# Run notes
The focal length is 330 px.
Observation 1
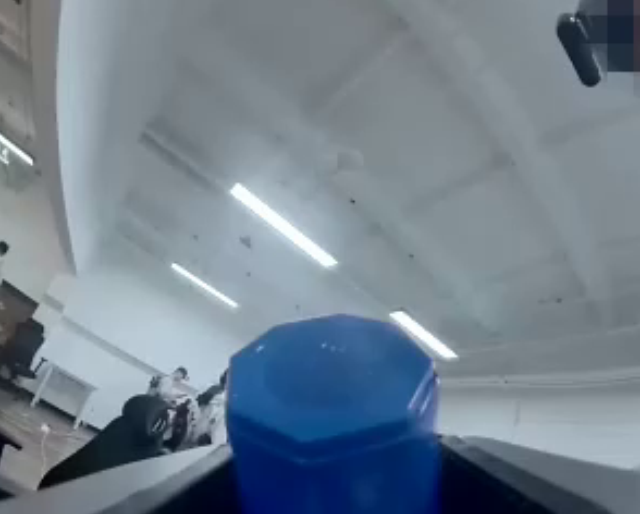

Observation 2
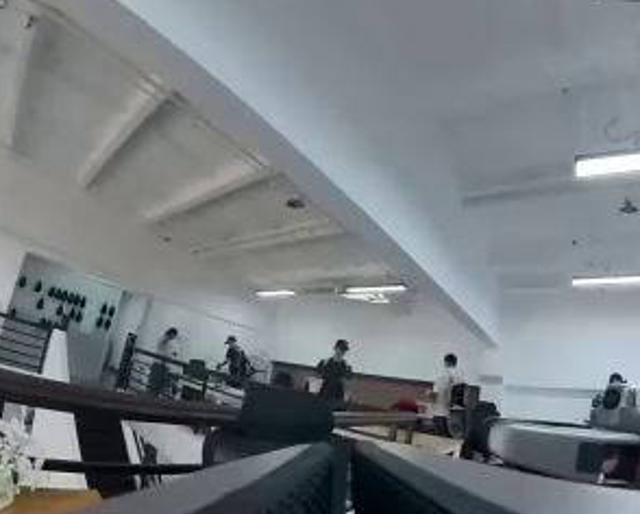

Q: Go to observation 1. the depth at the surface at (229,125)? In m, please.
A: 3.35 m
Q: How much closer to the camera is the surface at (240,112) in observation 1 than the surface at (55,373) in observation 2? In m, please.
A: 0.94 m
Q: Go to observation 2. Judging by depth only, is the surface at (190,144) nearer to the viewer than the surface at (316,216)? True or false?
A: True
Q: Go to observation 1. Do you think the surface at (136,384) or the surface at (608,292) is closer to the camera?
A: The surface at (608,292)
